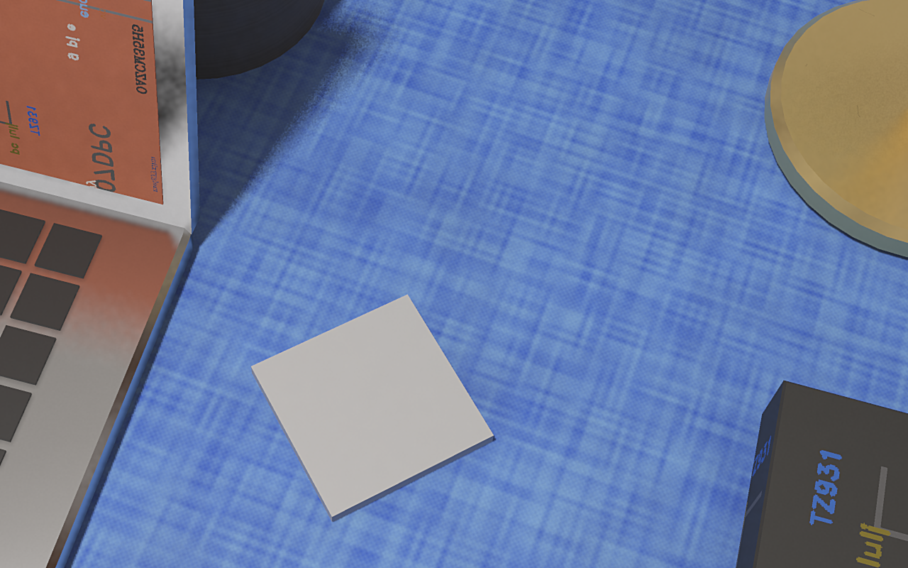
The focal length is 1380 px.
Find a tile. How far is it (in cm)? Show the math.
Position in the image: (371, 406)
Edges: (290, 444), (450, 364)
Size in pixels = √((450 - 290)² + (444 - 364)²) = 179 px
Actual size ≈ 5.6 cm
Distance from the camera = focal length × actual size / size in pixels = 1380 × 5.6 / 179 = 43.2 cm
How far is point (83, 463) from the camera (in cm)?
40.2
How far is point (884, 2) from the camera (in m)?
0.51
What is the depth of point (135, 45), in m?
0.39
